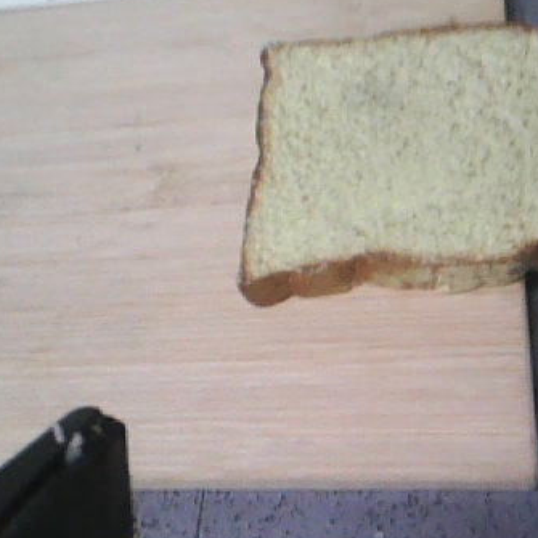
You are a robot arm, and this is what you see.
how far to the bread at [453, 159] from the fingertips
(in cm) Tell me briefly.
Approximately 18.0 cm.
